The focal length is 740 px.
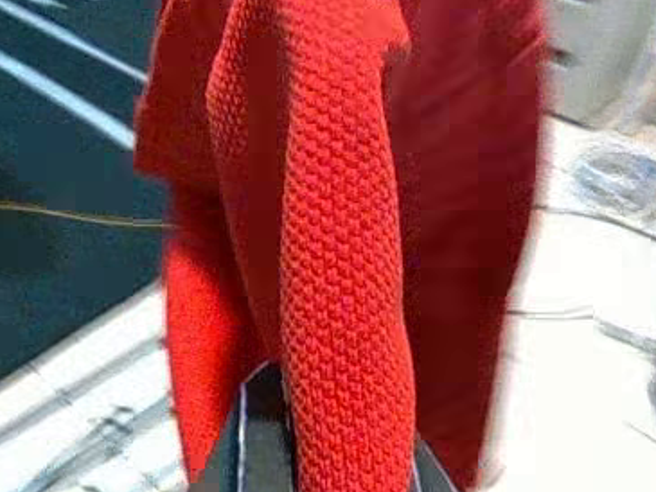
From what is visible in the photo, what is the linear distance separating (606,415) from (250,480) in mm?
1168

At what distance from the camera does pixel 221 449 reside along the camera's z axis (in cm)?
7.7

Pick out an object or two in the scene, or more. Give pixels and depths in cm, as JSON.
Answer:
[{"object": "red fabric", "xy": [336, 223], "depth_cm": 7.3}]

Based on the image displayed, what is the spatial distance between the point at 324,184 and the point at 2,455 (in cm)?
115.2

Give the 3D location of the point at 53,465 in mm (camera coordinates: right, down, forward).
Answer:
(-412, 330, 1046)

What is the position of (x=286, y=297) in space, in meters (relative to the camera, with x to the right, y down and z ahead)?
(-0.004, 0.005, 0.074)

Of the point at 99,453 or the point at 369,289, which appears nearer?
the point at 369,289

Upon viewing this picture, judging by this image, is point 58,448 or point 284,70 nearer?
point 284,70

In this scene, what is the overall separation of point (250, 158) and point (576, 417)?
3.746 feet

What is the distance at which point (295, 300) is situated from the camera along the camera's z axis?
0.073 meters

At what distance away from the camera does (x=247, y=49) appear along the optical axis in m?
0.083

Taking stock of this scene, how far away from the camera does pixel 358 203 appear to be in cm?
7.3

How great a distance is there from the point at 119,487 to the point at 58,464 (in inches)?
4.28

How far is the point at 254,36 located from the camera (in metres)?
0.082

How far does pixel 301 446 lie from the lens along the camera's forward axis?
0.073 meters

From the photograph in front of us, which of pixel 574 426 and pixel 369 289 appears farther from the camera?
pixel 574 426

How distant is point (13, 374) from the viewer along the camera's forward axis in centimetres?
118.6

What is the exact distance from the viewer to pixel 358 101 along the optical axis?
0.249ft
